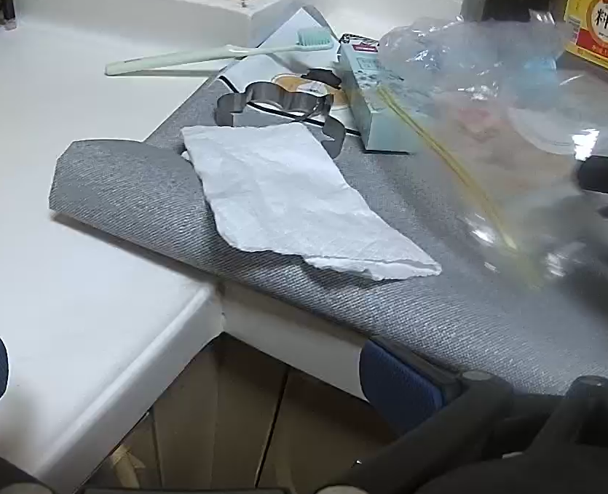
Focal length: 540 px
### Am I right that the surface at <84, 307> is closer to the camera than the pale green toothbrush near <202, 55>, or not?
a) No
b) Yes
b)

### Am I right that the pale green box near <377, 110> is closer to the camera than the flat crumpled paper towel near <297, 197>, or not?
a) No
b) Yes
a)

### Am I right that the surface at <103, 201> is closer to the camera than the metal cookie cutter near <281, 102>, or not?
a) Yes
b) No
a)

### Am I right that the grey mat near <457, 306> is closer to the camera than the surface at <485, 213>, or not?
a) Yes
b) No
a)

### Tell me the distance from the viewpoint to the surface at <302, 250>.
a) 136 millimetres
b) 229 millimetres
b)

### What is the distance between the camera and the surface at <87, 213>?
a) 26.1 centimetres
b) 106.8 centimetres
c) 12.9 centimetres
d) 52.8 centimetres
a)

